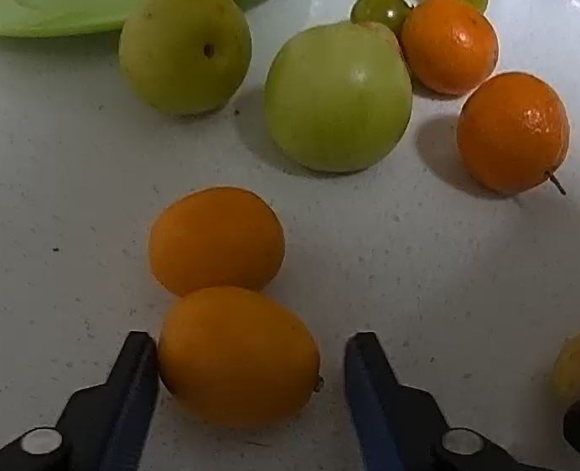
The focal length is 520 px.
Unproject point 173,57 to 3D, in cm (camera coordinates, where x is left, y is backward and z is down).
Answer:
(3.9, -16.3, -6.0)

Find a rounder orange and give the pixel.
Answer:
(217, 240)

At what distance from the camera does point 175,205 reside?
0.435ft

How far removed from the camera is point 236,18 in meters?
0.177

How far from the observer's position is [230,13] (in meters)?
0.174

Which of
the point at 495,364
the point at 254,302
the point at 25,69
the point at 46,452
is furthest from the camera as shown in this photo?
the point at 25,69

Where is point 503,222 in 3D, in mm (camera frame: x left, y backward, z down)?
(-74, -167, -4)

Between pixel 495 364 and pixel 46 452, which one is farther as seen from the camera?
pixel 495 364

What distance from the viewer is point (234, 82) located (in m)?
0.182

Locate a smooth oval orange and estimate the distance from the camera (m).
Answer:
(238, 355), 0.106 m

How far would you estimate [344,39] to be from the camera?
15.5 centimetres

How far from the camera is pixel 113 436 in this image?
80mm

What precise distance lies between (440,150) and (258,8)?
0.126 m

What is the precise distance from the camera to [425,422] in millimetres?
88

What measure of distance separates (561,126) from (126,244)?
0.487 ft

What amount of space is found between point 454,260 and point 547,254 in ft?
0.116

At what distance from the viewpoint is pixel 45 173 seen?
0.175 metres

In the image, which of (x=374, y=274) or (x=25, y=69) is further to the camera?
(x=25, y=69)

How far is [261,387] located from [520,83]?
12.6cm
